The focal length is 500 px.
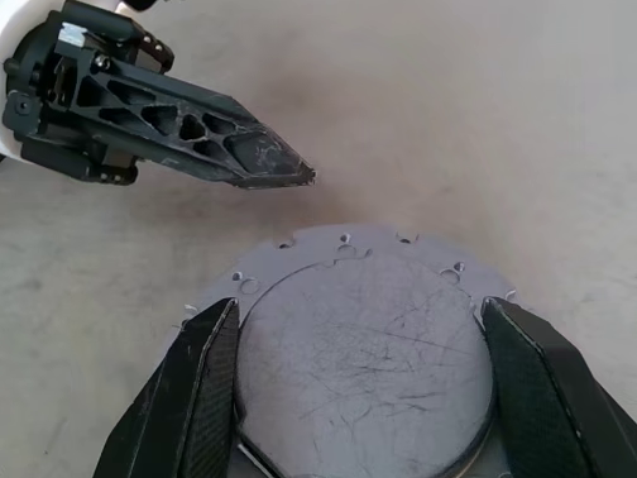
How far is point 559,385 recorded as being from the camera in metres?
0.074

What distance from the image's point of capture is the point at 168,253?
0.674 ft

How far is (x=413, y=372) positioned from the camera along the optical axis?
9.7 centimetres

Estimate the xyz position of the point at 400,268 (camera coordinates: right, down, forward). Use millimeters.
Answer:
(19, 7, 115)

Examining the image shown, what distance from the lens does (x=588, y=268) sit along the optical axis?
0.168 meters

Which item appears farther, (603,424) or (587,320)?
(587,320)

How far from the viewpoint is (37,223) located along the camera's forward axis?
23.8 cm

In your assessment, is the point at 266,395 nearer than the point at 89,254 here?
Yes

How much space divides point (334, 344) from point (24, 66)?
13.8cm

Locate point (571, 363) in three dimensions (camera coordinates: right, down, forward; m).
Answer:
(0.039, 0.019, 0.078)

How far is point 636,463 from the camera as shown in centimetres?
6.4

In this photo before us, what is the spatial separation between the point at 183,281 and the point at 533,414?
0.470 feet

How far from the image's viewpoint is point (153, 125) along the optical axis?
16.3 centimetres

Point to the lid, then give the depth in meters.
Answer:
(364, 367), 0.098 meters

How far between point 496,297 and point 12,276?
20.2cm

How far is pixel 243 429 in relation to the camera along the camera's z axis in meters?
0.089

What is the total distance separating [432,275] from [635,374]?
0.244ft

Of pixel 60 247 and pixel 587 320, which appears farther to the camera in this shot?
pixel 60 247
